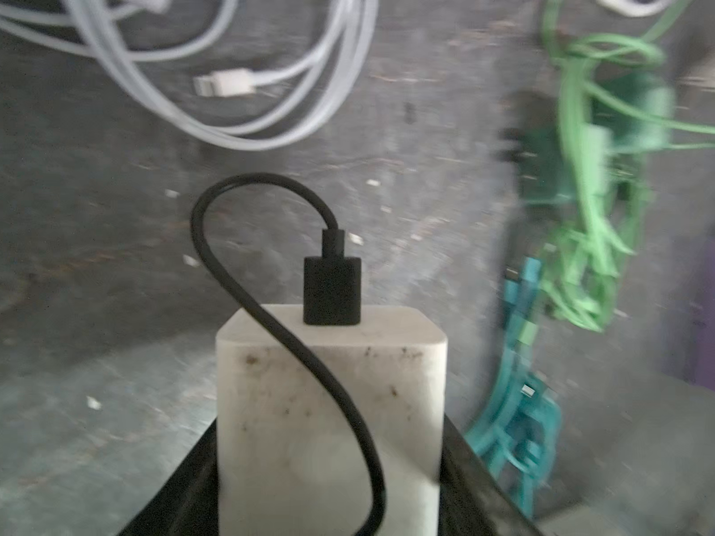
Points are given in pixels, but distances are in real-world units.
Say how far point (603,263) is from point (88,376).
About 10.0 inches, straight-line.
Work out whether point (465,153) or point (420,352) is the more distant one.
Point (465,153) is more distant.
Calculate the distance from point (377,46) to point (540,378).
My estimate is 8.9 inches.
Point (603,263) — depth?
Around 7.3 inches.
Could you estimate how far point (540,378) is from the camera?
It's 9.0 inches away.
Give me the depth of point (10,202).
That's 3.2 inches.
